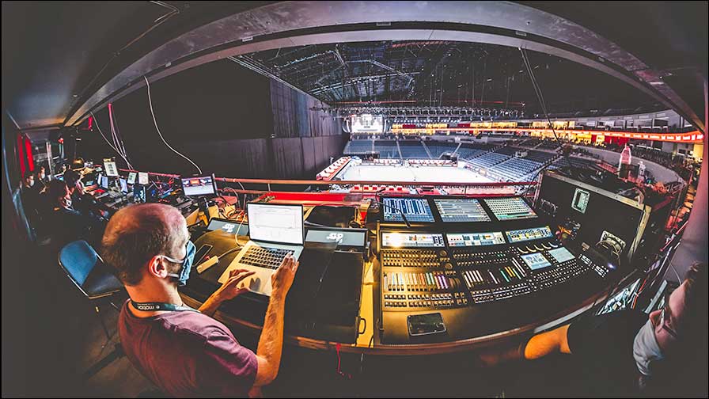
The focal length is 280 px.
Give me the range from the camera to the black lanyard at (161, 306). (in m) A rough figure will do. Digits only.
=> 0.9
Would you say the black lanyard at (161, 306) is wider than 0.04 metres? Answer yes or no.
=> no
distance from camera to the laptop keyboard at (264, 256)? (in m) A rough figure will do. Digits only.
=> 1.2
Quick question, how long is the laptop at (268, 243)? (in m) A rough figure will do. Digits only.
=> 0.4
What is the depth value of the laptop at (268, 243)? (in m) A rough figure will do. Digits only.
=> 1.3
